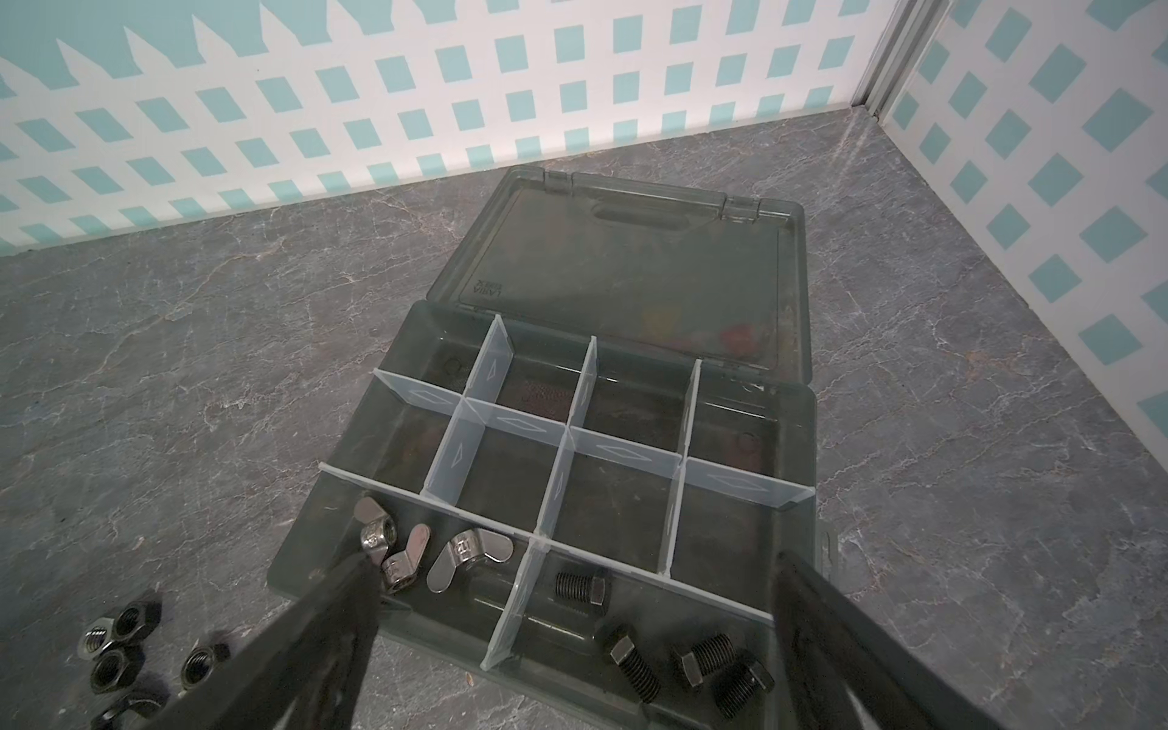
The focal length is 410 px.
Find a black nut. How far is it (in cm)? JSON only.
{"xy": [140, 617], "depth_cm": 27.0}
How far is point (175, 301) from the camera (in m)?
0.416
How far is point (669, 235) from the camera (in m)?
0.401
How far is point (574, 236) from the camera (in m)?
0.409
